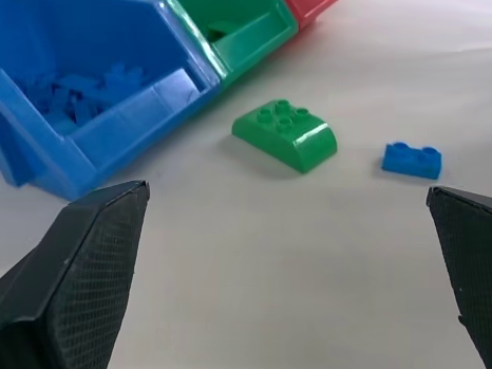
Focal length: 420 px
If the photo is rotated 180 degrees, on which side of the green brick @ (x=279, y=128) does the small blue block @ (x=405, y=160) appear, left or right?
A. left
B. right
A. left
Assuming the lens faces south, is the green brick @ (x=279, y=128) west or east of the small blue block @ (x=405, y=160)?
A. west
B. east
B. east
